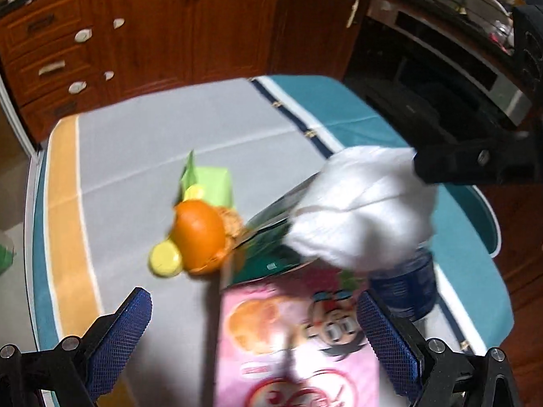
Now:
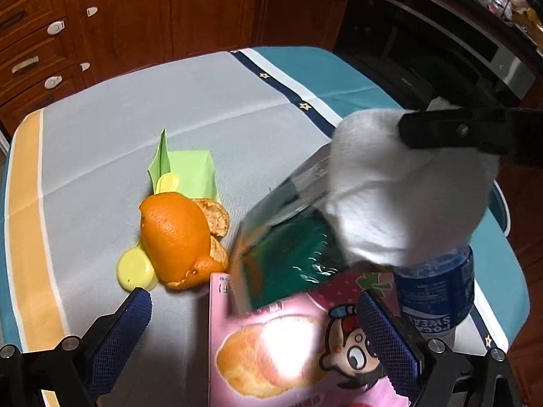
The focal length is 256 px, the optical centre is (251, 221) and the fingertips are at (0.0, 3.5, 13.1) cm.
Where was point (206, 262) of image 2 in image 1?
[221, 255]
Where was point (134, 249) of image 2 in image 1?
[164, 242]
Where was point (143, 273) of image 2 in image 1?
[171, 261]
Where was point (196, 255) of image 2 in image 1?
[214, 249]
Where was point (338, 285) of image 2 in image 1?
[322, 276]
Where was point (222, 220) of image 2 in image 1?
[237, 224]
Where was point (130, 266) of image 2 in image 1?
[160, 255]
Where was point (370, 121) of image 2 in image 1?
[348, 156]
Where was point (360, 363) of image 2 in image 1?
[336, 336]
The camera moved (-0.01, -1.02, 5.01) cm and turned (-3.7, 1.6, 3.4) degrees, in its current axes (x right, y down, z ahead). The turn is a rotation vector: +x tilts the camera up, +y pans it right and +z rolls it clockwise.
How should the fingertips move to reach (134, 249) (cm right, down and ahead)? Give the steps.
In image 1: (164, 242)
Lens distortion: too large to triangulate
Depth by eye ≈ 16.0 cm
Right of the camera ≈ -8.0 cm
Down from the camera ≈ 1.9 cm
From the fingertips = (right, down, depth) − fingertips = (-8.0, 1.9, 16.0) − (0.0, 3.5, 13.1) = (-8.0, -1.6, 2.9) cm
Between the fingers? no
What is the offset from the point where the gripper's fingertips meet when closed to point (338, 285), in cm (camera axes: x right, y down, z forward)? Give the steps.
In image 1: (322, 276)
Lens distortion: small
With the camera's turn undone = (322, 276) rotated by (3.7, -1.6, -3.4) degrees = (316, 255)
Disparity in y = 255 − 285 = -30 px
Pixels from centre = 255 − 221 = 34 px
Depth = (focal length × move down − pixels from centre × move ahead) ÷ disparity = (256 × (-1.02) − 34 × 5.01) ÷ (-30) = (-261.12 − 170.34) ÷ (-30) = -431.46 ÷ (-30) = 14.4 cm
Right of the camera ≈ 5.2 cm
Down from the camera ≈ 3.9 cm
From the fingertips = (right, down, depth) − fingertips = (5.2, 3.9, 14.4) − (0.0, 3.5, 13.1) = (5.2, 0.4, 1.3) cm
Between the fingers? no
